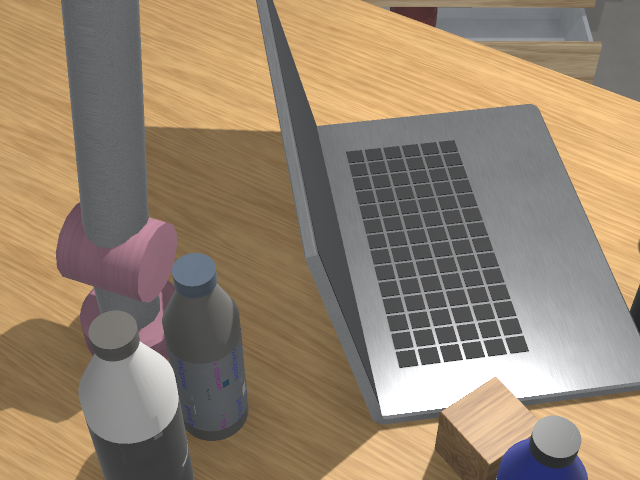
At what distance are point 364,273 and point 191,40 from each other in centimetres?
40.1

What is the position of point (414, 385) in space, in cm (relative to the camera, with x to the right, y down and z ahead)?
(7.7, 11.9, 83.7)

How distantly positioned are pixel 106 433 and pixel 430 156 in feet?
1.562

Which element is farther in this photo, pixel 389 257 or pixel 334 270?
pixel 389 257

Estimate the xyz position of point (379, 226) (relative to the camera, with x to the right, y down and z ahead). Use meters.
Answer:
(0.056, -0.013, 0.953)

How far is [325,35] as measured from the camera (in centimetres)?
116.8

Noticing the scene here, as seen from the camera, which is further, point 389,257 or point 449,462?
point 389,257

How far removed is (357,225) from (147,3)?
43.9 cm

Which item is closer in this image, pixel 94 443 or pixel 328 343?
pixel 94 443

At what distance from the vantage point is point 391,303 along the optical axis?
2.927ft

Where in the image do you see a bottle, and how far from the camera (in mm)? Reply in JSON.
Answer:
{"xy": [205, 350], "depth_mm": 724}

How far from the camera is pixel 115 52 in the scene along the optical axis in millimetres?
676

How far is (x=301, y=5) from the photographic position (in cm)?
120.6

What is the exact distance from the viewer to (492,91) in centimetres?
110.2

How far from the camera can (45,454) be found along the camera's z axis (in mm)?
808

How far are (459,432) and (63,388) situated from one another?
330 mm

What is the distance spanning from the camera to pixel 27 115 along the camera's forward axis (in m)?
1.076

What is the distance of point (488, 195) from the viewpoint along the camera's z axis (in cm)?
98.1
